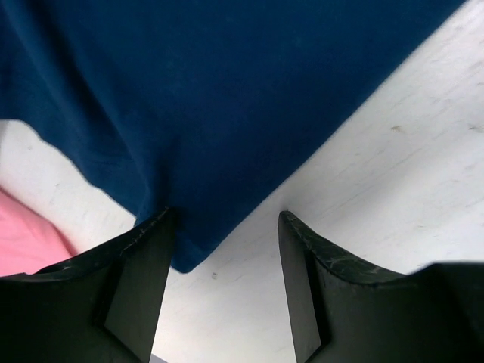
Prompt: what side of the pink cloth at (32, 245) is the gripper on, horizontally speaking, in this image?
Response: right

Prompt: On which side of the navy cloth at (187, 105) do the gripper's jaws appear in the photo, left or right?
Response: right

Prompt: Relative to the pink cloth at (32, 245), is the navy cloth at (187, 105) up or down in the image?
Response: up

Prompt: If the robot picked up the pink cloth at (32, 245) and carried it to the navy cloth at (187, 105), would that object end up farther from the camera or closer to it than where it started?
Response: closer

